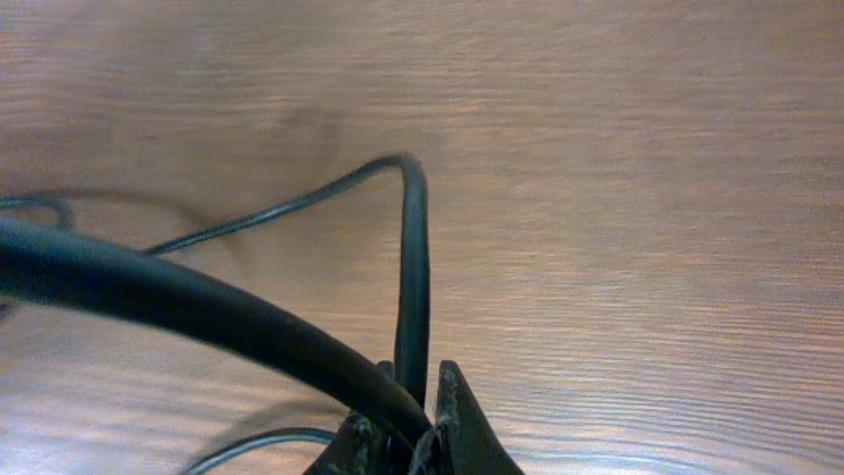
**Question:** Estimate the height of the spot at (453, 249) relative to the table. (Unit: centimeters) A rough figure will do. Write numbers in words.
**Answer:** zero centimetres

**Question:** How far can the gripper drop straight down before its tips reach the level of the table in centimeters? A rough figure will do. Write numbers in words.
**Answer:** eleven centimetres

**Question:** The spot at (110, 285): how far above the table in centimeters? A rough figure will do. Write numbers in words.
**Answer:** seventeen centimetres

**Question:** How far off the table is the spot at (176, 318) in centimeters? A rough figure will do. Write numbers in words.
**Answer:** seventeen centimetres

